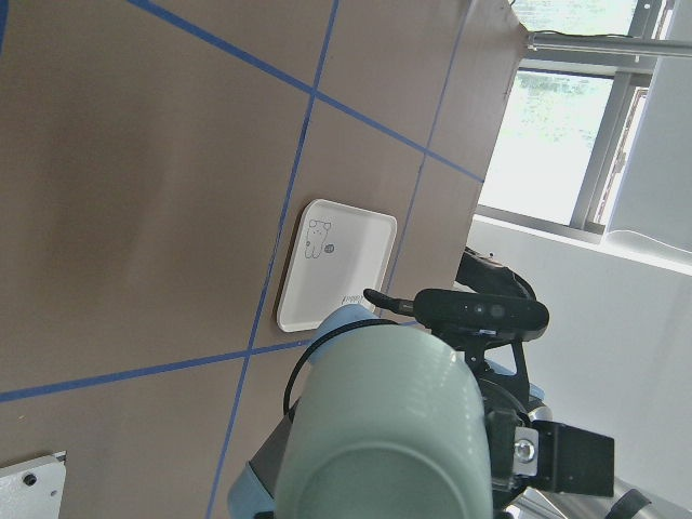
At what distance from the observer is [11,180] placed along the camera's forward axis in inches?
17.16

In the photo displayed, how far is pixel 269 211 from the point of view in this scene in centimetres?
71.9

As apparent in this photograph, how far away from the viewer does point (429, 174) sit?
1105 millimetres

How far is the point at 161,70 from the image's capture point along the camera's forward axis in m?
0.52

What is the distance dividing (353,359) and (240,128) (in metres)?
0.49

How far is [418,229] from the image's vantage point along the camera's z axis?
1.14m

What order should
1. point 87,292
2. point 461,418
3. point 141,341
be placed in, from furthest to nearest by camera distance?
point 141,341
point 87,292
point 461,418

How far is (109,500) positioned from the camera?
63.6cm

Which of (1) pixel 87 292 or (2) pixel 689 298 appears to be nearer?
(1) pixel 87 292

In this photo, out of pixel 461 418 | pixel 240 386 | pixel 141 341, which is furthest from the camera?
pixel 240 386

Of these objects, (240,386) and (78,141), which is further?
(240,386)

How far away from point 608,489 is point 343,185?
683mm

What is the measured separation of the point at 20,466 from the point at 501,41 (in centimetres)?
123.7

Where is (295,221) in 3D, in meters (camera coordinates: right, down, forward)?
(-0.078, -0.062, 0.773)

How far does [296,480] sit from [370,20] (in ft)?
2.46

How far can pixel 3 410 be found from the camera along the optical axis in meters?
0.49

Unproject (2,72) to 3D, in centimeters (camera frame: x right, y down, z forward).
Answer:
(-28.0, -15.4, 40.7)

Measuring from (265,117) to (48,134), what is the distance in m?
0.27

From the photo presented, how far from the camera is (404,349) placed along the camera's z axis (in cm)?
20.3

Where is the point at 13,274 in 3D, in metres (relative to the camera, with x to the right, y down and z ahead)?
(-0.306, 0.011, 0.461)

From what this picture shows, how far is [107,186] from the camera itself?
1.674 feet

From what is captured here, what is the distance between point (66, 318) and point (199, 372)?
22.3 cm

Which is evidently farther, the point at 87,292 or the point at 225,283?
the point at 225,283
